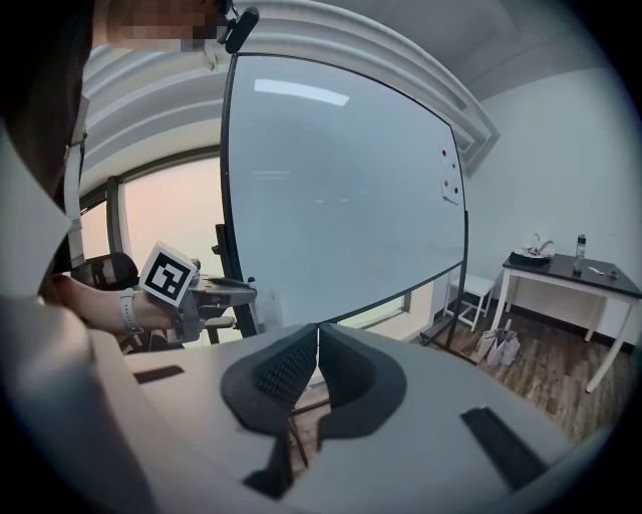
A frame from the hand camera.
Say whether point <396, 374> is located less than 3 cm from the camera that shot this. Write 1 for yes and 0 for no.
0
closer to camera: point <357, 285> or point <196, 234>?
point <357, 285>
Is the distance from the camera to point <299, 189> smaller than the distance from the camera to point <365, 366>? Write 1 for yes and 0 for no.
0
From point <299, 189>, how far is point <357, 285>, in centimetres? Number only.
32.9
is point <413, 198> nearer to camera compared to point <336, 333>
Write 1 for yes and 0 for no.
0
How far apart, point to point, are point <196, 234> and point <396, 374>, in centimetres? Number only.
132.5
